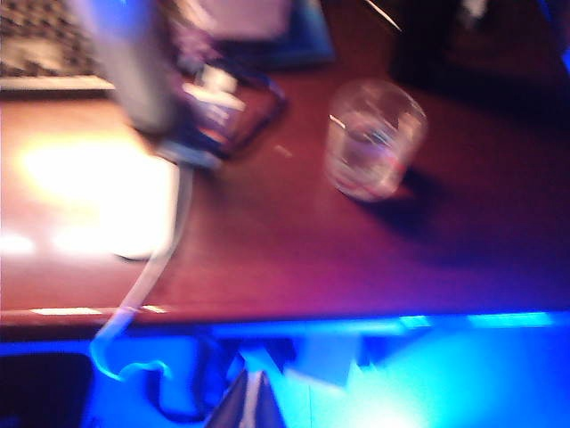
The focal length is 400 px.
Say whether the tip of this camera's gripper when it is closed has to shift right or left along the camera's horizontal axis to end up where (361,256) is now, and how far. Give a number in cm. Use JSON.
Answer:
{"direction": "right", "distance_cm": 7.7}

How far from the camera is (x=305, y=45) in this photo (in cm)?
51.7

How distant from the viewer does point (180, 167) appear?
0.436 meters

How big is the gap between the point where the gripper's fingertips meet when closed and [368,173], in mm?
305

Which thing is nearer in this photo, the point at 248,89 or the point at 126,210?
the point at 126,210

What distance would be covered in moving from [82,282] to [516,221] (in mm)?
430

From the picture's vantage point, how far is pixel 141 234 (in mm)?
394

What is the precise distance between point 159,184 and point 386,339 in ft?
2.977

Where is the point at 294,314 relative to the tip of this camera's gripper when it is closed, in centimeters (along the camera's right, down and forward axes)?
(1.1, 5.3, 27.7)

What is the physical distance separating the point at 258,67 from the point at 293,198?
0.619 feet

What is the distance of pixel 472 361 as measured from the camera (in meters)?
1.122

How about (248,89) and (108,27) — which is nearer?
(108,27)

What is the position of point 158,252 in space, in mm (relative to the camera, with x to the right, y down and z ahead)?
(-129, 36, 390)

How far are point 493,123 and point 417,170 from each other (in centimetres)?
12.1

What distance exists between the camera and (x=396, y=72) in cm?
49.7

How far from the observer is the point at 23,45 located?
483 mm

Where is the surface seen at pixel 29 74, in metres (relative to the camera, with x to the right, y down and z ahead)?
(-0.305, -0.163, 0.470)

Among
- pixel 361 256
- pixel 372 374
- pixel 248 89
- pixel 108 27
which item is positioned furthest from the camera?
pixel 372 374

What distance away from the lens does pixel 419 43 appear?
17.76 inches

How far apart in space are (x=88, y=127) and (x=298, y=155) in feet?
0.770

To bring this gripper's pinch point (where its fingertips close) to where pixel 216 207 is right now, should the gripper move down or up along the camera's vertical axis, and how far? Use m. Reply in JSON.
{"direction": "up", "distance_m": 0.046}

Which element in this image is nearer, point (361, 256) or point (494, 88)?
point (361, 256)

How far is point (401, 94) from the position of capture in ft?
1.224

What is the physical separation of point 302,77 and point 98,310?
345 millimetres

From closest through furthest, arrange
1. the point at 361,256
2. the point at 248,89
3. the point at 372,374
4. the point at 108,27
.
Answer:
the point at 108,27, the point at 361,256, the point at 248,89, the point at 372,374

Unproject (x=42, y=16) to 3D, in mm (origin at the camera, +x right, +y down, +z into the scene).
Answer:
(-308, -244, 497)

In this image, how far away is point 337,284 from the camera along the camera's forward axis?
15.07 inches
